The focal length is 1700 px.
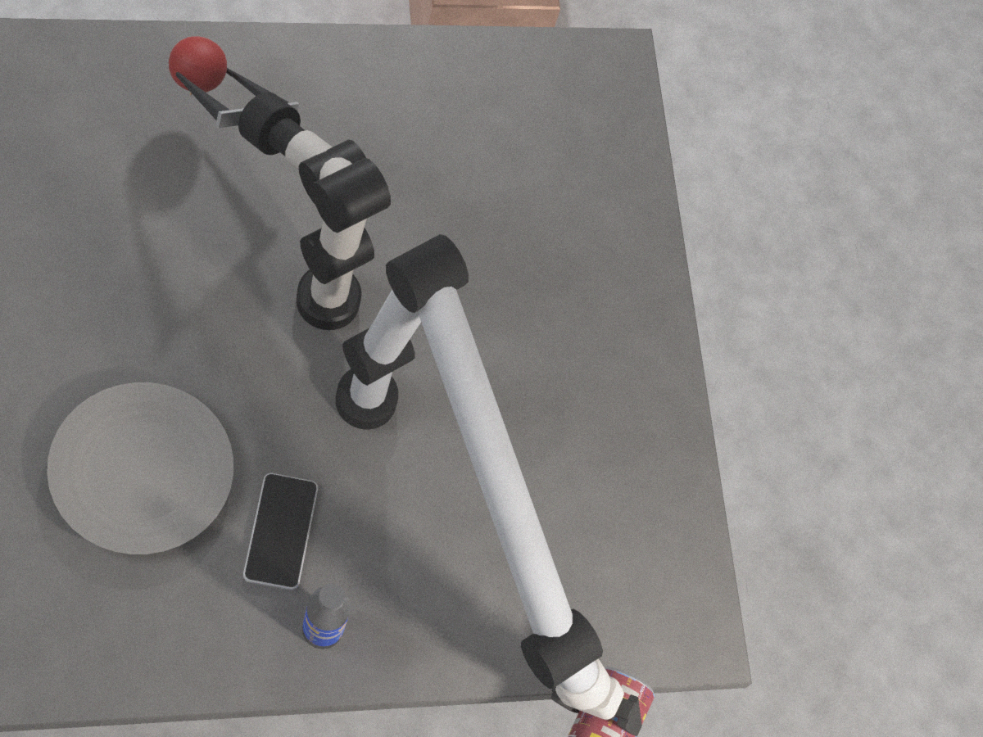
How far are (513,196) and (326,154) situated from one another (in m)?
0.361

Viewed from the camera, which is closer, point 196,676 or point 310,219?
point 196,676

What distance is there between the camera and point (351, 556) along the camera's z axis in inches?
84.78

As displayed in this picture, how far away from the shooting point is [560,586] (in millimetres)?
1844

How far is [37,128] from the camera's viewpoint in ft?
7.613

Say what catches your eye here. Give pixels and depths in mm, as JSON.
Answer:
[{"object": "plate", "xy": [140, 467], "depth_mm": 2150}, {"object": "bottle", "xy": [326, 617], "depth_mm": 1992}]

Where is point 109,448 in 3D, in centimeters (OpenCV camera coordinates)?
(-48.4, 10.1, 215.3)

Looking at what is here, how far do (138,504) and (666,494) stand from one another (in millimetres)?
686

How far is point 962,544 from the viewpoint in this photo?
3.249 m

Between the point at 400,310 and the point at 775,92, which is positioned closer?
the point at 400,310

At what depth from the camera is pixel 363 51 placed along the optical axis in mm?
2455

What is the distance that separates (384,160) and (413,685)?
29.30 inches

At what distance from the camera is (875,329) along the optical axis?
134.10 inches

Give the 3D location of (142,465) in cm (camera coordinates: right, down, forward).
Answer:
(-44.1, 12.3, 215.2)

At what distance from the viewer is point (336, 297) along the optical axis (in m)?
2.220

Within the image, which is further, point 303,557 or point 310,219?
point 310,219

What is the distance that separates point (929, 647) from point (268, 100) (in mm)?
1697

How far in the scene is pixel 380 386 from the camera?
213.6 centimetres
